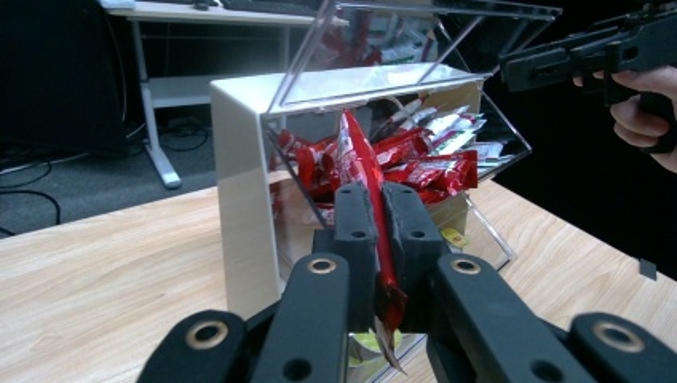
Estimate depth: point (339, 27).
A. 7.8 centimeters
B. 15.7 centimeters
B
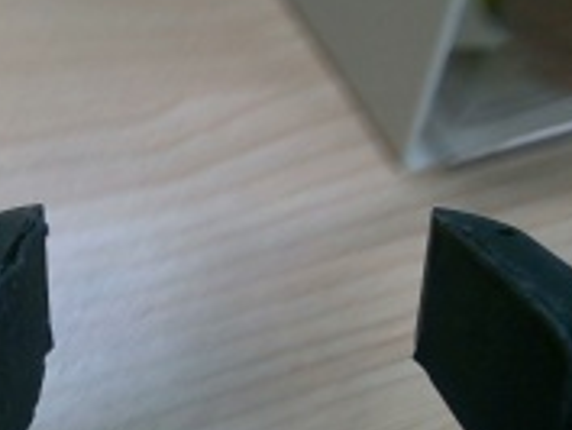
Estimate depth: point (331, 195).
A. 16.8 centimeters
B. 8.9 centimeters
A
